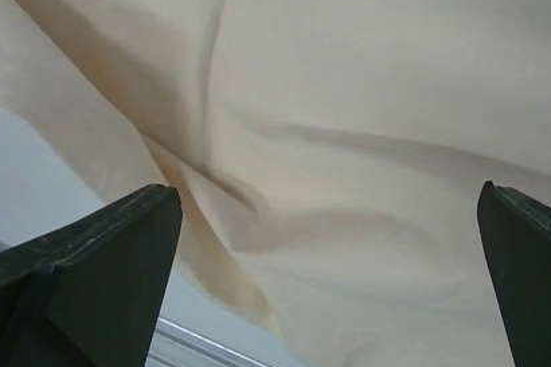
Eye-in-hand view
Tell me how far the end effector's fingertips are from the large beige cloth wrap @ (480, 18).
approximately 0.187 m
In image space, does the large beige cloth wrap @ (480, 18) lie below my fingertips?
no
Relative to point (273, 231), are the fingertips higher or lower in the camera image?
higher
